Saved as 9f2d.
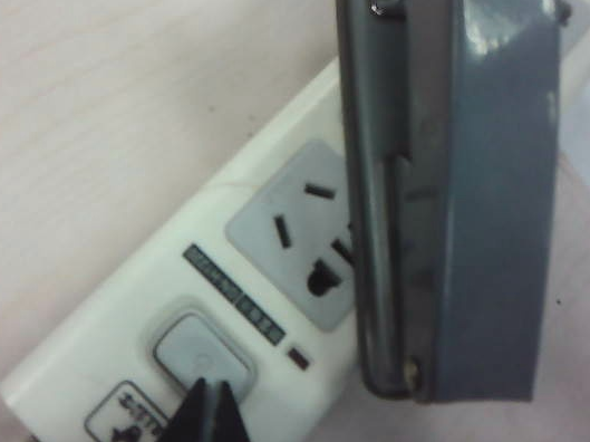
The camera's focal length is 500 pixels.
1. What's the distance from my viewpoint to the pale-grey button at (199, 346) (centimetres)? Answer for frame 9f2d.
About 10.9 centimeters
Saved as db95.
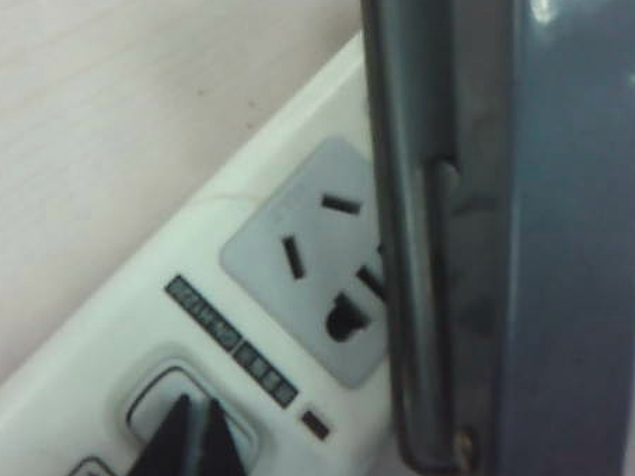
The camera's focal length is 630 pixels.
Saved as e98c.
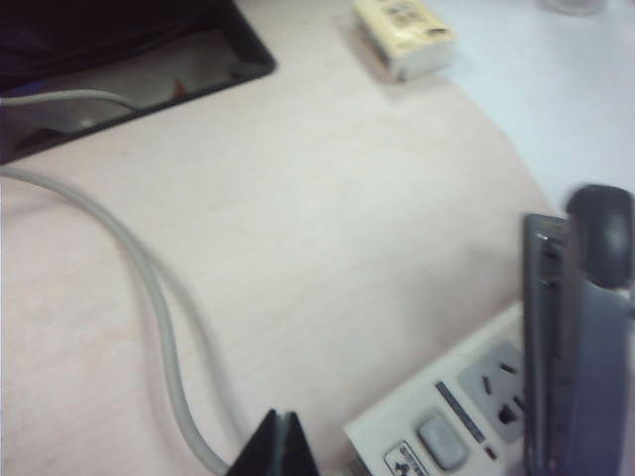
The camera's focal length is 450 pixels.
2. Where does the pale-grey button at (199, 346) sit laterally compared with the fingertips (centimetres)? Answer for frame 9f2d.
Left 0.4 centimeters
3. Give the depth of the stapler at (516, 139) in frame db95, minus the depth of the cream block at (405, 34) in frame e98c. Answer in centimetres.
-25.7 centimeters
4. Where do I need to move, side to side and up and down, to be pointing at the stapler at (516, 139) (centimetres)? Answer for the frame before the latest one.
Right 4.3 centimeters, then up 4.0 centimeters
